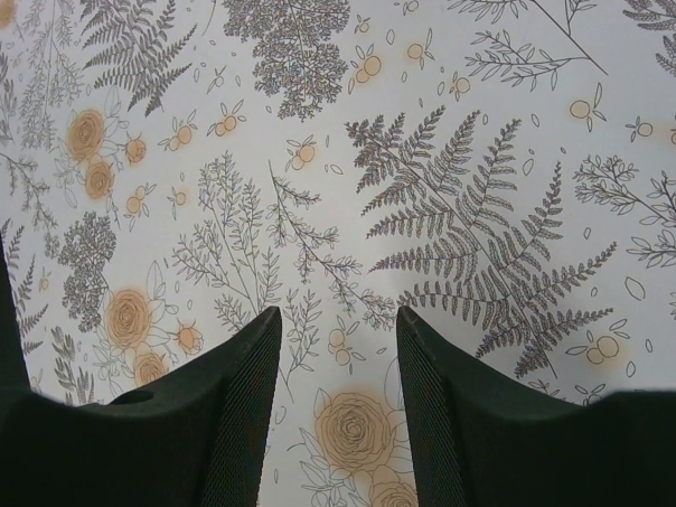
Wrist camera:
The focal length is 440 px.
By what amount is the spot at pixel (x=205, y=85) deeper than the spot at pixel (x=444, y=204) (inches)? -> 2.8 inches.
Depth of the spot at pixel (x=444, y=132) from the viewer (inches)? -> 8.7 inches.
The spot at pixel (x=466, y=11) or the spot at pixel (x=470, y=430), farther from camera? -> The spot at pixel (x=466, y=11).
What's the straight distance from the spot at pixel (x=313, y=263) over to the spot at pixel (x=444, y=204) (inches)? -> 3.0 inches.
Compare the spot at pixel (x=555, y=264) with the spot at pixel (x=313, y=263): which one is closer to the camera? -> The spot at pixel (x=555, y=264).
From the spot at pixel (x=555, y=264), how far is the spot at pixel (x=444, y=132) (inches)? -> 3.3 inches.
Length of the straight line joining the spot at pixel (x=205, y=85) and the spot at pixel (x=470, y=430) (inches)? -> 11.2 inches.
